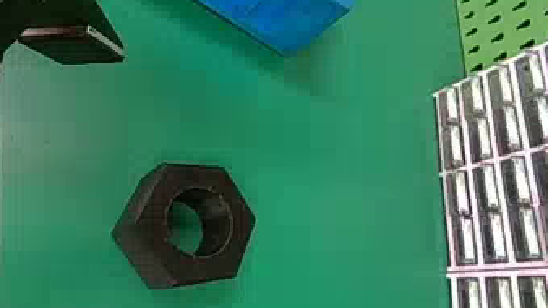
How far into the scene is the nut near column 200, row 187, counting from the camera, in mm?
256 mm

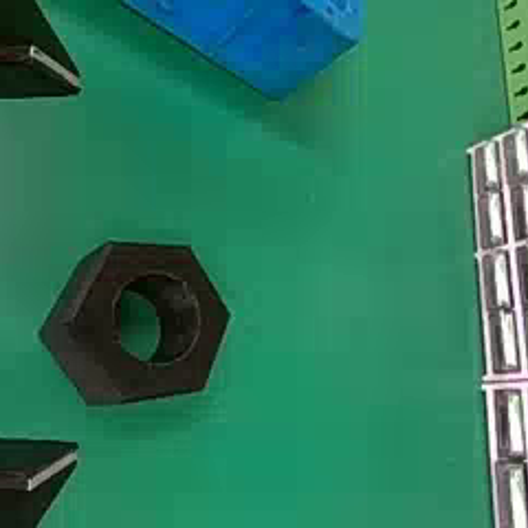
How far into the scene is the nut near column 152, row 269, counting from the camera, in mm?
264 mm

